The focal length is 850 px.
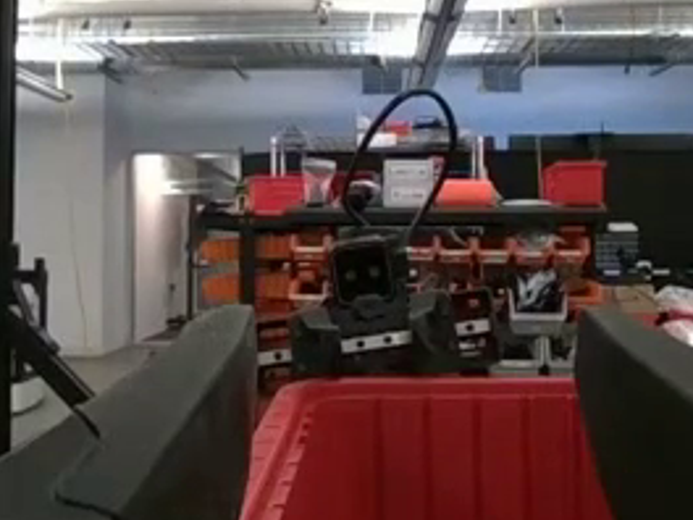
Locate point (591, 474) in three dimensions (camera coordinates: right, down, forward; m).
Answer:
(0.155, 0.134, 0.553)

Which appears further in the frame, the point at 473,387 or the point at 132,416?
the point at 473,387

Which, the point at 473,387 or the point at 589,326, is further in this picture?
the point at 473,387

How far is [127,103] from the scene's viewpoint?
19.244ft

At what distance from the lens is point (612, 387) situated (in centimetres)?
9.7

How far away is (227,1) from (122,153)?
1.340 m

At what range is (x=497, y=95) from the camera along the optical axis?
18.300ft

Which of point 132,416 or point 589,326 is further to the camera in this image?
point 589,326

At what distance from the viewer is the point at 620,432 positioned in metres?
0.095

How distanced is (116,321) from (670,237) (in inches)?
139.75

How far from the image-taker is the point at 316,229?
2.531m

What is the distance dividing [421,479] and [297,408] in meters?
0.103

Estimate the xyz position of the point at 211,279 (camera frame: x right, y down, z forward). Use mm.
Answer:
(-459, 64, 2922)

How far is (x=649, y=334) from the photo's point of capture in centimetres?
9.7

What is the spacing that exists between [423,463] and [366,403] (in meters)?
0.053

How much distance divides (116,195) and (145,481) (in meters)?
6.058

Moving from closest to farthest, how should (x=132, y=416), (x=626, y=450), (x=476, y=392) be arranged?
1. (x=132, y=416)
2. (x=626, y=450)
3. (x=476, y=392)

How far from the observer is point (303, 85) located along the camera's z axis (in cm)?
587.9

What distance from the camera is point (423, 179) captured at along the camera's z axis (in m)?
2.417

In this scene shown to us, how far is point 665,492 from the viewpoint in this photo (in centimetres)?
8.7

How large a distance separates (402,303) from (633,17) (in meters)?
4.938

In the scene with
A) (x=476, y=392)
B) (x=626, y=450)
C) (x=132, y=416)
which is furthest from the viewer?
(x=476, y=392)

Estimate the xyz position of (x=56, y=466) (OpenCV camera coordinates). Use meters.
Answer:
(-0.022, 0.016, 0.066)
